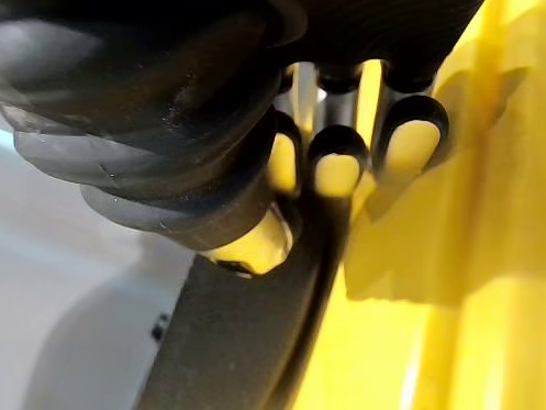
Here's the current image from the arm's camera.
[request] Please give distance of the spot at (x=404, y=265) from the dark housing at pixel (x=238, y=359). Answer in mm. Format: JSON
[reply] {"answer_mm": 71}
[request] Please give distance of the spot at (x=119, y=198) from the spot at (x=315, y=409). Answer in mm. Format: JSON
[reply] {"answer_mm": 128}
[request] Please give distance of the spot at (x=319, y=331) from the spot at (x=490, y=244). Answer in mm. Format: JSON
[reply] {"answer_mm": 75}
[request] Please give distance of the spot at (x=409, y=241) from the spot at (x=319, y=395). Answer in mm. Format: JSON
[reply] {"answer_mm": 78}
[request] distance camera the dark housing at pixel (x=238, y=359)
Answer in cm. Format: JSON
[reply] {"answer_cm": 12.7}
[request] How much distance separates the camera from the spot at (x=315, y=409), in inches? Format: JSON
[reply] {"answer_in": 5.7}
